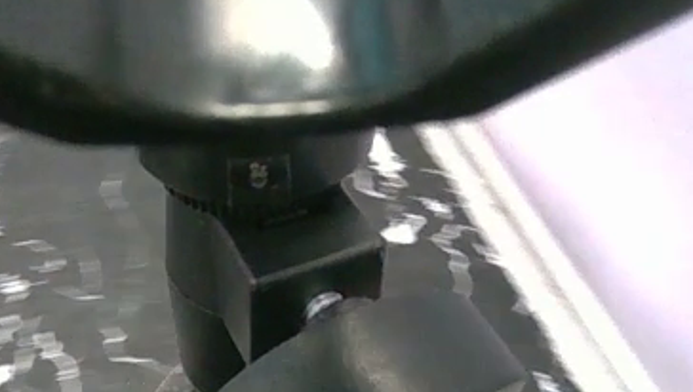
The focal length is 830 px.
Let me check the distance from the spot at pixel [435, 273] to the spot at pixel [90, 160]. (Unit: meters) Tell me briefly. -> The distance is about 0.172 m.
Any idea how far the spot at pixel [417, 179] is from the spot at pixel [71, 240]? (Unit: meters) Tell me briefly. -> Around 0.163 m, point to point.
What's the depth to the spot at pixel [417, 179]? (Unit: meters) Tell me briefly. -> It's 0.402 m away.
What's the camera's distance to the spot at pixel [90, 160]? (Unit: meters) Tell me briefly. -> The depth is 0.393 m.
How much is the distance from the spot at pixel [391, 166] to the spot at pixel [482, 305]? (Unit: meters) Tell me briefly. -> My estimate is 0.091 m.
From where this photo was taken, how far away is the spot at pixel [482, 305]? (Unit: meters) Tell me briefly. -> The depth is 0.348 m.
